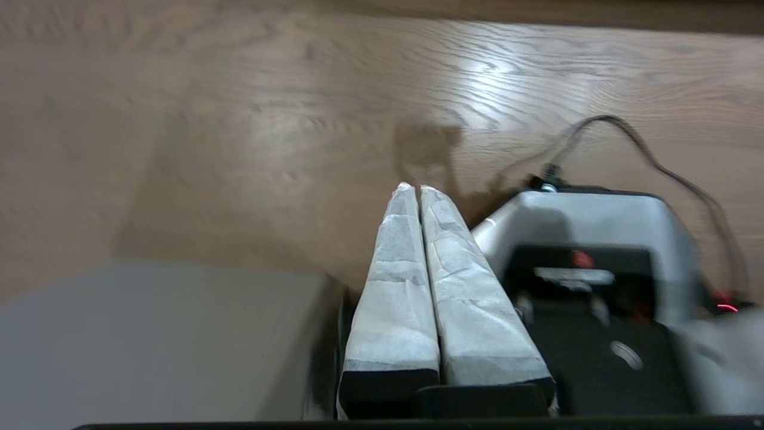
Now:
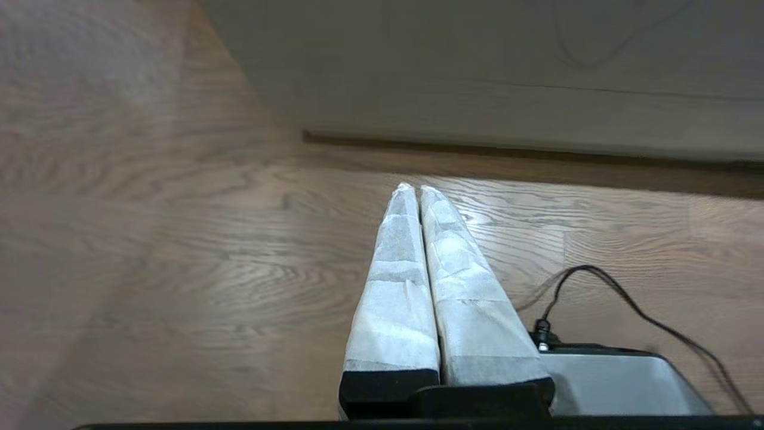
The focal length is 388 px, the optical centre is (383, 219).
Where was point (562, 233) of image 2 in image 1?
[588, 82]
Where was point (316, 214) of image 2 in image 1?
[340, 64]
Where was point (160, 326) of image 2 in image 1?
[207, 173]
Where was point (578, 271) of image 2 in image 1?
[596, 121]
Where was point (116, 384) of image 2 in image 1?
[179, 221]
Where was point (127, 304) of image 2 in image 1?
[175, 154]
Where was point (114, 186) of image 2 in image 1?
[140, 38]
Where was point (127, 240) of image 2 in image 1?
[163, 94]
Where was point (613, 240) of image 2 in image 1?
[640, 89]
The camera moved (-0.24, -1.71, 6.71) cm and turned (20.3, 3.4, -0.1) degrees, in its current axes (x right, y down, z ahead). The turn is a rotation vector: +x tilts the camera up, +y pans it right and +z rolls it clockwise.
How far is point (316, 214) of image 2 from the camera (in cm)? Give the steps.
Same point in image 1: (340, 64)
Lens distortion: small
Corrected for the turn = (340, 64) rotated by (-20.3, -3.4, 0.1) degrees = (320, 208)
Shift in y = 208 - 214 = -6 px, too small to triangulate
Depth by eye ≈ 89.9 cm
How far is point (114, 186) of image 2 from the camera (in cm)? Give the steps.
Same point in image 1: (140, 38)
Lens distortion: small
Corrected for the turn = (140, 38) rotated by (-20.3, -3.4, 0.1) degrees = (132, 183)
Shift in x = 132 - 114 = 18 px
Pixels from centre = 132 - 383 = -251 px
Depth = (focal length × move right - pixels from centre × move ahead) / shift = (388 × (-0.24) - (-251) × 6.71) / 18 = (-93.12 - (-1684.21)) / 18 = 1591.09 / 18 = 88.4 cm
